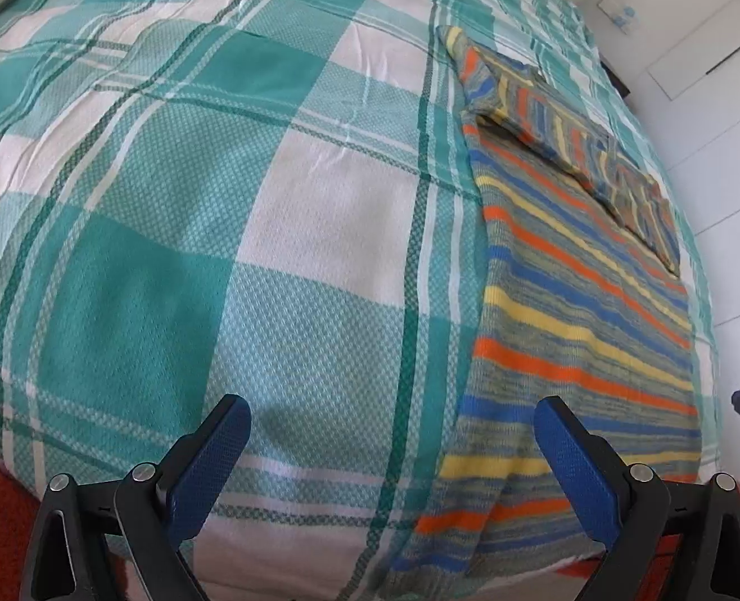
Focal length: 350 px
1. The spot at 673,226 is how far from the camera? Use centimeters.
~37.1 cm
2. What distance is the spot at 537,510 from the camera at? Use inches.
~5.5 in
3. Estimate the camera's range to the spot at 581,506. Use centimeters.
~6.4 cm
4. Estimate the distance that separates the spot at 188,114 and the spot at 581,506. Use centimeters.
~22.2 cm
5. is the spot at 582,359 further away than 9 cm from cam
Yes
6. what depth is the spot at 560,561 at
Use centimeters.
~13.5 cm
